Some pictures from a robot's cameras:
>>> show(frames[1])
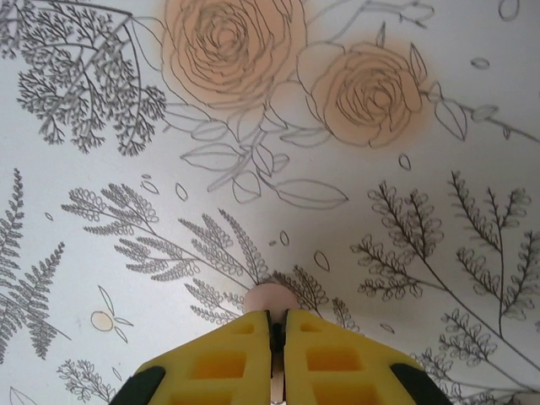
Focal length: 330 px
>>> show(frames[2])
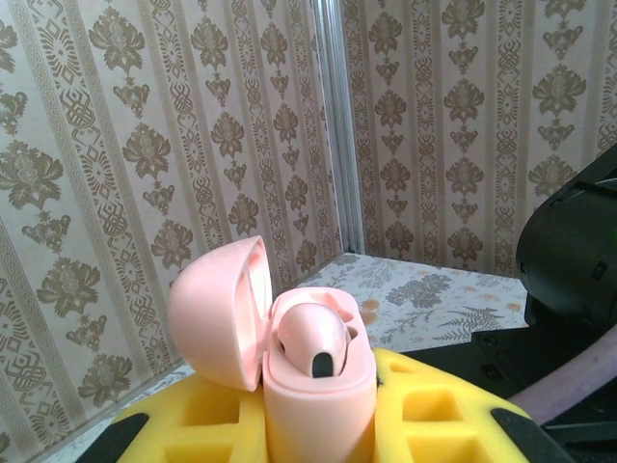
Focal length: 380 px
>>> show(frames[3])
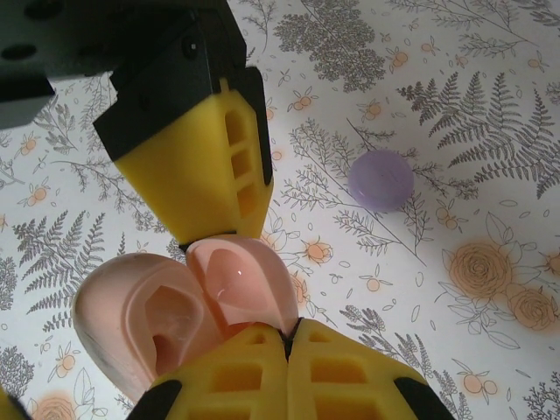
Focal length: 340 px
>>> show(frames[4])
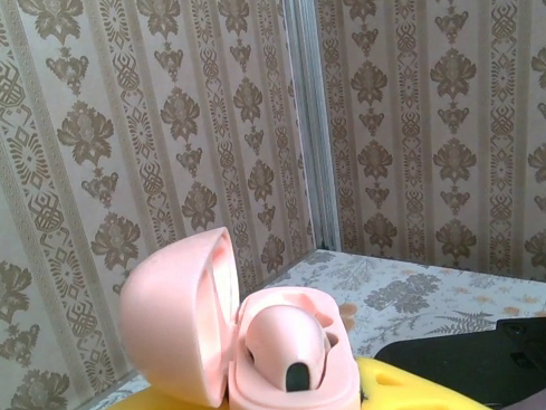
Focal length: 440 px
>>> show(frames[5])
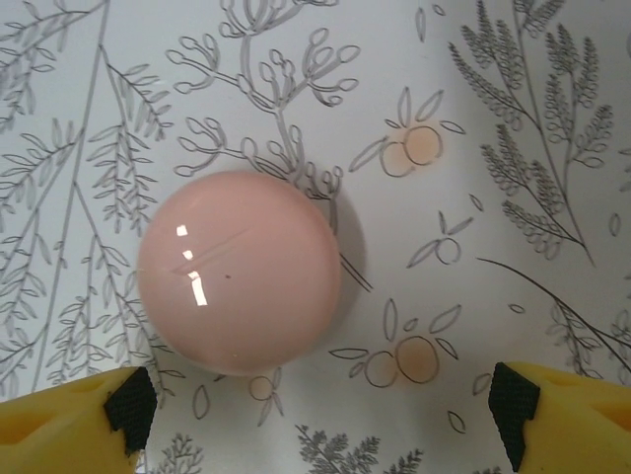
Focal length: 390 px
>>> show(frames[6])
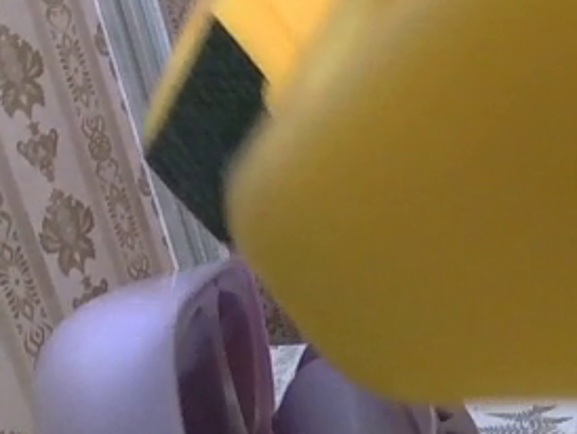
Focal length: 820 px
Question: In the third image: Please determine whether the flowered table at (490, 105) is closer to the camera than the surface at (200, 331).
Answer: No.

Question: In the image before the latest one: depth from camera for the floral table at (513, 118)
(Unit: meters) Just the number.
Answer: 0.103

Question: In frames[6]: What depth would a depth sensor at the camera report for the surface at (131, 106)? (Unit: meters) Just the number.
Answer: 0.786

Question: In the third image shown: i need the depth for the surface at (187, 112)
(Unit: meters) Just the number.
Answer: 0.091

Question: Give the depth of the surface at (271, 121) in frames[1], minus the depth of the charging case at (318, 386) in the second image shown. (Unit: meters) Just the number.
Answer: 0.035

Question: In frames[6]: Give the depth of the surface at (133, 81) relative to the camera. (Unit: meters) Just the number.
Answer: 0.779

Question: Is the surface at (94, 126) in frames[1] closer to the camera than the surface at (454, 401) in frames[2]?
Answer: No.

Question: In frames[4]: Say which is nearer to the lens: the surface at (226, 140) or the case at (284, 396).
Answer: case at (284, 396)

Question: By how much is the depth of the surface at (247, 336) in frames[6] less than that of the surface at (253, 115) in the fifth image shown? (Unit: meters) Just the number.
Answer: 0.026

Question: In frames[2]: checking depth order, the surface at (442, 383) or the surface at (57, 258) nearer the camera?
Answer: surface at (442, 383)

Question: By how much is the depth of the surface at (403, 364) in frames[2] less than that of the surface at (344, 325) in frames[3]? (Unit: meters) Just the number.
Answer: 0.173

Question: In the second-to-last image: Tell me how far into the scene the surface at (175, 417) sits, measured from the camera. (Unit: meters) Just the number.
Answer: 0.107

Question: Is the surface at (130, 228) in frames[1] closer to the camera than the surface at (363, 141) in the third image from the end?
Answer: Yes.

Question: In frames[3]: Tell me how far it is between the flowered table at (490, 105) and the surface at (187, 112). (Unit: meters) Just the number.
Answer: 0.285

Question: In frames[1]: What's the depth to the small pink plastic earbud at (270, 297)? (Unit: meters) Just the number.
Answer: 0.101

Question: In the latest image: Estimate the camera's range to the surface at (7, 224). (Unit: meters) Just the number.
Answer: 0.640

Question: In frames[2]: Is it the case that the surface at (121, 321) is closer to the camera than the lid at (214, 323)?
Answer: No.

